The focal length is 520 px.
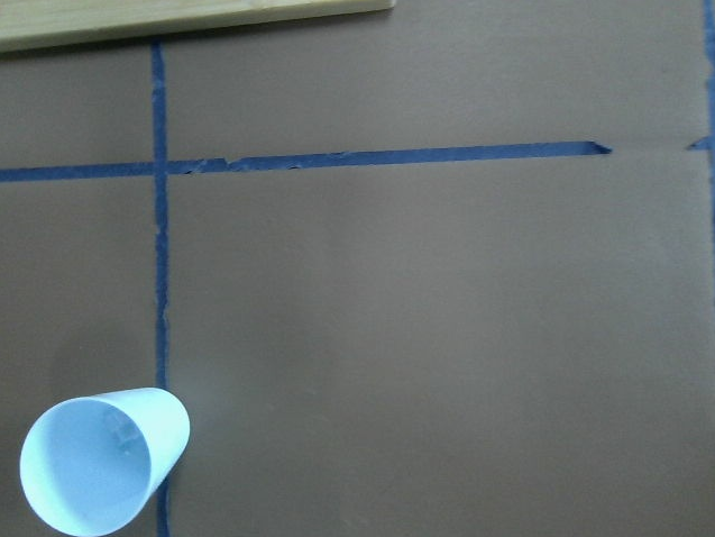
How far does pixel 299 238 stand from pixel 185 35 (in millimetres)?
171

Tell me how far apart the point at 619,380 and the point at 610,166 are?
150mm

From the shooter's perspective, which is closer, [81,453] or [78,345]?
[81,453]

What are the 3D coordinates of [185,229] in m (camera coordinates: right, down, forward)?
(-0.124, -0.028, 0.375)

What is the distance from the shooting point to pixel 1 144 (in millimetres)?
382

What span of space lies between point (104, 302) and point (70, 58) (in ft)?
0.597

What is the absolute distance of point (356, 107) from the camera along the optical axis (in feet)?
1.222

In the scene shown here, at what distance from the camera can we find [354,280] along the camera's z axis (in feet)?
1.212

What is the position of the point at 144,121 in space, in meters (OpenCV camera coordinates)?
(-0.155, -0.107, 0.378)

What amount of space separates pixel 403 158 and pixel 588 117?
13.4 cm

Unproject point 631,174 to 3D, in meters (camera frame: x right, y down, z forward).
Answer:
(0.193, -0.066, 0.364)

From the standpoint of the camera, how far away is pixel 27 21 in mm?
370

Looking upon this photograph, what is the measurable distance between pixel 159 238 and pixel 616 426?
0.349 meters

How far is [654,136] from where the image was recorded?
364 mm

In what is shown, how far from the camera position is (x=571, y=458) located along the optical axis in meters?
0.361

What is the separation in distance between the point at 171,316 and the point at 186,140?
0.417ft

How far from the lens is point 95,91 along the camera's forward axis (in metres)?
0.381

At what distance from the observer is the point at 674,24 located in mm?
366

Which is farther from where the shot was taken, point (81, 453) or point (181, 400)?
point (181, 400)

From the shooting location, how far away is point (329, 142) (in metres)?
0.373
